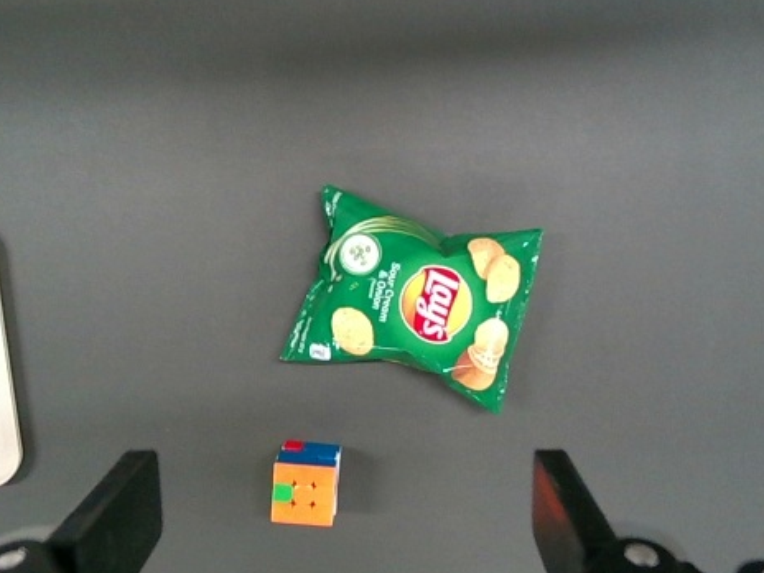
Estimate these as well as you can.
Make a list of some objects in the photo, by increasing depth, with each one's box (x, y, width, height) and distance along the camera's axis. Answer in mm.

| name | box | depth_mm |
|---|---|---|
| green chip bag | [282, 186, 260, 226] | 533 |
| orange puzzle cube | [270, 440, 71, 87] | 548 |

